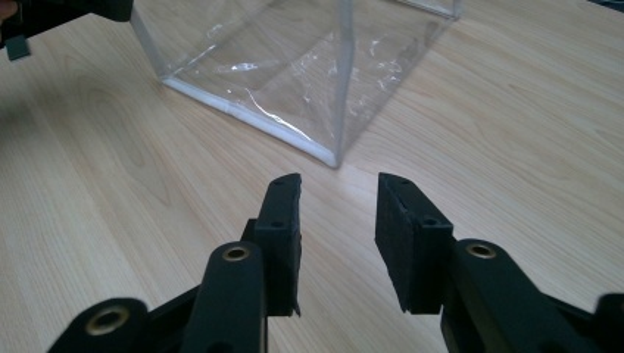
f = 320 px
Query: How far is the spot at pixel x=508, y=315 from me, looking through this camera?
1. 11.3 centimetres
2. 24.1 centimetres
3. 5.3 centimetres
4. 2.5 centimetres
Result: 3.
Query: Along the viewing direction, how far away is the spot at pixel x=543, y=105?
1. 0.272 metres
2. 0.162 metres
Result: 1.
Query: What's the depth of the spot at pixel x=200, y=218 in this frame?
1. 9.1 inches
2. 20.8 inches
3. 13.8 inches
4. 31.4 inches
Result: 1.
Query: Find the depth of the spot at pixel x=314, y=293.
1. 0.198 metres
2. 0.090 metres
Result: 1.
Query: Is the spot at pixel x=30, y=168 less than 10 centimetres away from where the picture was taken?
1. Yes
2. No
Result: 2.
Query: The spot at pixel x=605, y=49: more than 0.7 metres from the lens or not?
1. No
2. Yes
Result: 1.
